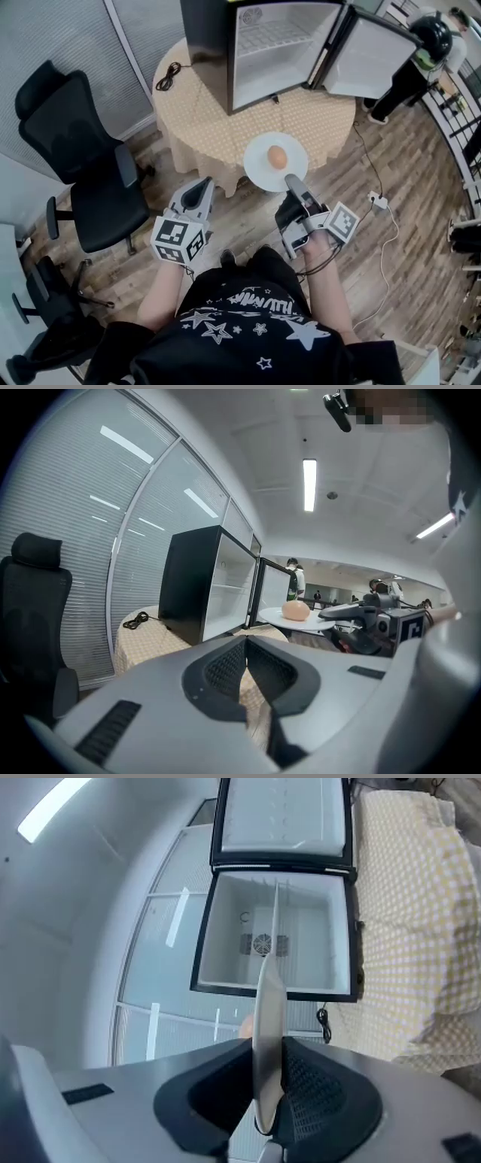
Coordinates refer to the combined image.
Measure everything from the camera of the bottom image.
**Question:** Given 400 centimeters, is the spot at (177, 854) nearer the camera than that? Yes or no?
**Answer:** yes

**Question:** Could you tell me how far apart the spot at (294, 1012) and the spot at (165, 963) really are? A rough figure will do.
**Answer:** 111 centimeters

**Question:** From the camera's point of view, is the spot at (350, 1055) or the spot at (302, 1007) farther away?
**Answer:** the spot at (302, 1007)

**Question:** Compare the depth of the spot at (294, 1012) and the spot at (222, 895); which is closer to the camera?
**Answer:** the spot at (222, 895)

